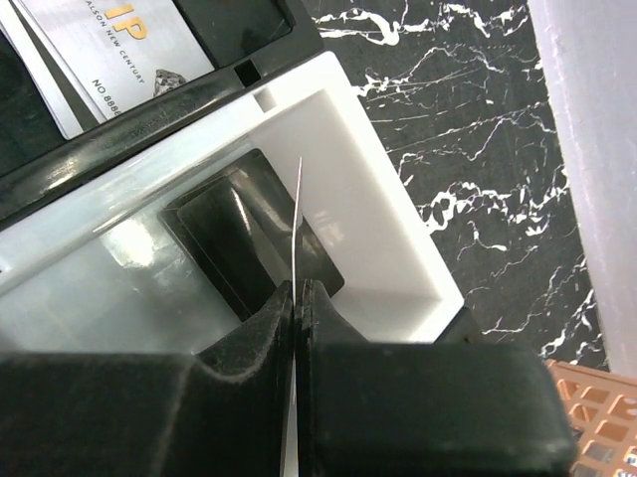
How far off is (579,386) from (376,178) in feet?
0.91

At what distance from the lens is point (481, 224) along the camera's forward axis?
0.30m

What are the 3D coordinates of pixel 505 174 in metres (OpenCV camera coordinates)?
(0.152, -0.056, 0.319)

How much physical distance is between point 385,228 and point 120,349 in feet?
0.42

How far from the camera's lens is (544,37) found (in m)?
0.35

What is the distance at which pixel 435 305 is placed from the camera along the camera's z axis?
16.8 centimetres

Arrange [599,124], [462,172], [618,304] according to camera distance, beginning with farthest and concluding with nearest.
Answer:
[618,304] → [599,124] → [462,172]

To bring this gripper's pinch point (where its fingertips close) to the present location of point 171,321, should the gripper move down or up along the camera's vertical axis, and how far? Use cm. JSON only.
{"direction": "down", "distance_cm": 2.1}

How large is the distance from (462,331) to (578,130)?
30.6 cm

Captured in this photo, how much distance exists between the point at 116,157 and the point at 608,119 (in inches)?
16.05

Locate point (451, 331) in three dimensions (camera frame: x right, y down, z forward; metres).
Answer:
(0.058, 0.039, 0.170)

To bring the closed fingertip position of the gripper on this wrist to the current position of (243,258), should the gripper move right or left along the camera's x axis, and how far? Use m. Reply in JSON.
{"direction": "left", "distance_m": 0.030}

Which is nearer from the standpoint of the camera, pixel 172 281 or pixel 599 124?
pixel 172 281

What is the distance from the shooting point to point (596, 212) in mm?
384

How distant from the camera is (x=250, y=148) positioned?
0.20 meters

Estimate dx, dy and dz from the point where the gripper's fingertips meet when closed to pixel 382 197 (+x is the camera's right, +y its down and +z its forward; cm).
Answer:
(3.3, -3.5, 0.6)

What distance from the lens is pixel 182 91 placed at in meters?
0.12

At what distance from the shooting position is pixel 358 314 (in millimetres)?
193

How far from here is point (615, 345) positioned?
1.323ft

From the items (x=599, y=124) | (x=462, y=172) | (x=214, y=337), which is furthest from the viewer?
(x=599, y=124)

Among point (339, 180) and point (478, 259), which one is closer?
point (339, 180)

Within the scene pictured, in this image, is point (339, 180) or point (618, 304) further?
point (618, 304)

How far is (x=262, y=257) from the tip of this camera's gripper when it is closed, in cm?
6.0

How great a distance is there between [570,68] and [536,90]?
0.05 meters

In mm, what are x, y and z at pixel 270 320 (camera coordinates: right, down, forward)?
(-12, 20, 98)

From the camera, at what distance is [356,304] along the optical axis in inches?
7.92

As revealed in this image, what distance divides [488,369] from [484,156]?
0.31 metres
